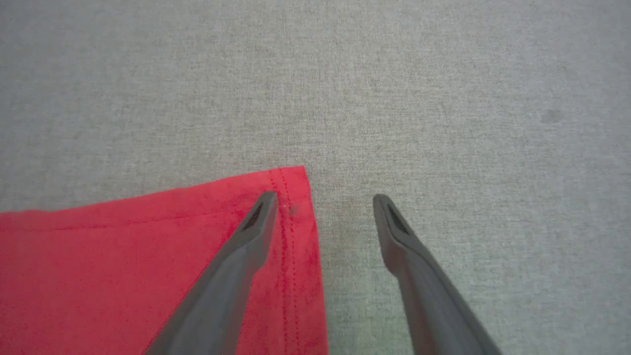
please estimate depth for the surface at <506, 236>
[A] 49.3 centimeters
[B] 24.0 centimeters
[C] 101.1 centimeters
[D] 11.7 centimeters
[D] 11.7 centimeters

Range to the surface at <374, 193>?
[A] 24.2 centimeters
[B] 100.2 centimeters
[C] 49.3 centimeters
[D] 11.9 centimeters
[D] 11.9 centimeters

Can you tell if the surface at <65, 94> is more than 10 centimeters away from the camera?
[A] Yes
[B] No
[A] Yes

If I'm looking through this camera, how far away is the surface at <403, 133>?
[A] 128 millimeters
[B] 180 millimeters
[A] 128 millimeters

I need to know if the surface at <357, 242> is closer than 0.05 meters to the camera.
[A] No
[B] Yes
[A] No

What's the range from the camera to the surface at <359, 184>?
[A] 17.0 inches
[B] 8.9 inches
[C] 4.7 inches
[C] 4.7 inches

